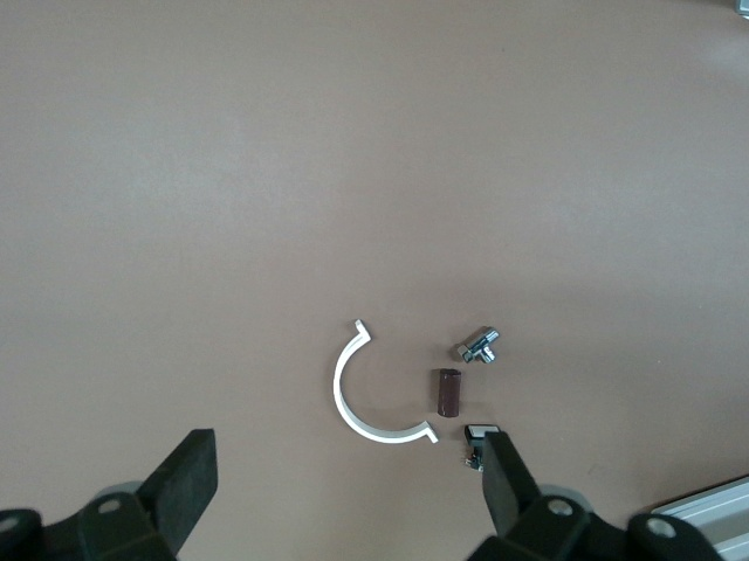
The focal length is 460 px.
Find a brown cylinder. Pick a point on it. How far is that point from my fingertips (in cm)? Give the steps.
Where the fingertips would meet: at (349, 456), depth ≈ 16.4 cm
Brown cylinder: at (448, 400), depth ≈ 61.7 cm
Ahead = object depth − fingertip depth = 61.7 − 16.4 = 45.3 cm
Right of the fingertips ≈ 10.6 cm
Down from the fingertips ≈ 9.4 cm
Total distance = √(ahead² + right² + down²) = √(45.3² + 10.6² + 9.4²) = 47.5 cm
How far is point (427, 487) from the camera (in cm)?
65.6
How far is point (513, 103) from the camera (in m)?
0.595
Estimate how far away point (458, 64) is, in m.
0.585
